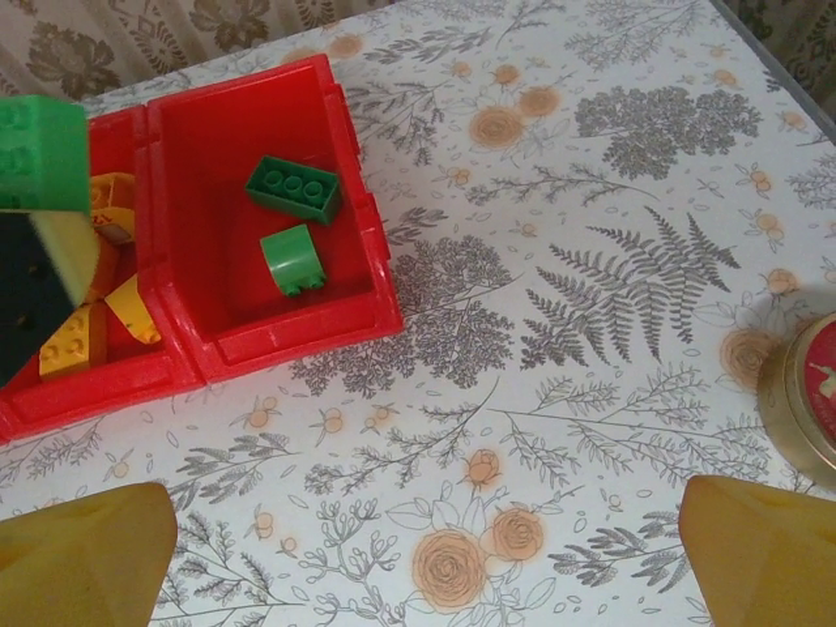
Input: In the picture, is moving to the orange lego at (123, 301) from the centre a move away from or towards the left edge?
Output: towards
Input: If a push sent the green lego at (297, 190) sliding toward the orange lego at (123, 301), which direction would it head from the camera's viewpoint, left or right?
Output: left
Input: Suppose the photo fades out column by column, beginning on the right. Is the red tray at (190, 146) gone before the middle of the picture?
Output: no
